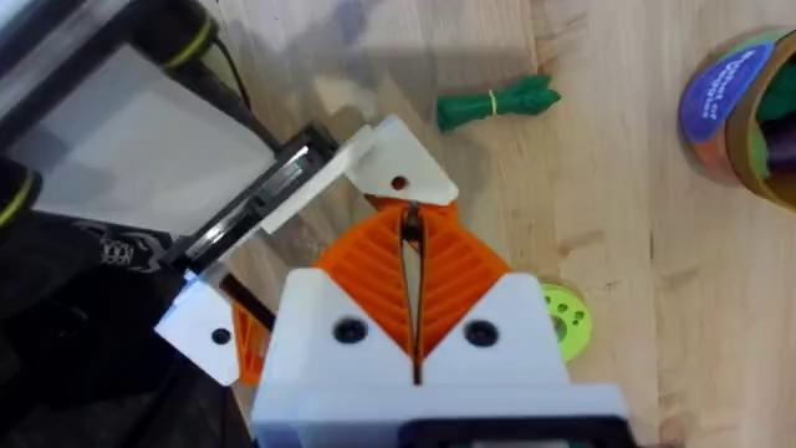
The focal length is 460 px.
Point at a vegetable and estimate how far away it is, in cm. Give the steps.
Pixel: (498, 101)
Edge pixels: (438, 112), (554, 90)
Apparent size = sqrt((554 - 438)^2 + (112 - 90)^2) = 118 px
True size ≈ 9.3 cm
Depth = focal length * true size / apparent size = 460 * 9.3 / 118 = 36.3 cm
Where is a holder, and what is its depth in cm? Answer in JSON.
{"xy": [276, 187], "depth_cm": 21.2}
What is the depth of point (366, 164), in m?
0.23
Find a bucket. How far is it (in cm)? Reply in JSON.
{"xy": [745, 106], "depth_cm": 30.9}
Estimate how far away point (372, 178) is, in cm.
23.1
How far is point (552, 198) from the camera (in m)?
0.42
